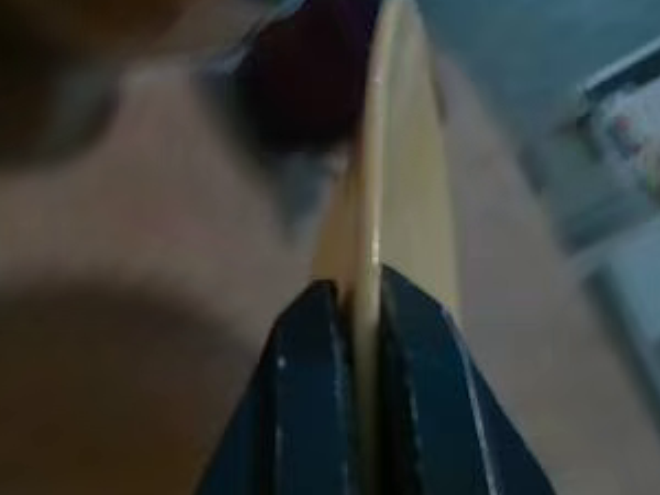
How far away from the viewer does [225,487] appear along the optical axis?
0.078 m

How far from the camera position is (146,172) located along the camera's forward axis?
279 millimetres

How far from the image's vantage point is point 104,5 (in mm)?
194

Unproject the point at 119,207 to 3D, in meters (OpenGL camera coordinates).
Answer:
(-0.061, 0.011, -0.255)

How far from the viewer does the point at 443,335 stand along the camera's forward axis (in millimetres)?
92

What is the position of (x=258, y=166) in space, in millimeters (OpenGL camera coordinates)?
(-29, 33, -362)

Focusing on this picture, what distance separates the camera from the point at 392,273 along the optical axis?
10.3 cm

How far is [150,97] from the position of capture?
0.309 meters

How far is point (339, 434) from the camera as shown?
7.9 centimetres

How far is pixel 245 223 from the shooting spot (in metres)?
0.324

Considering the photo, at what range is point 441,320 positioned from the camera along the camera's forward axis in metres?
0.094
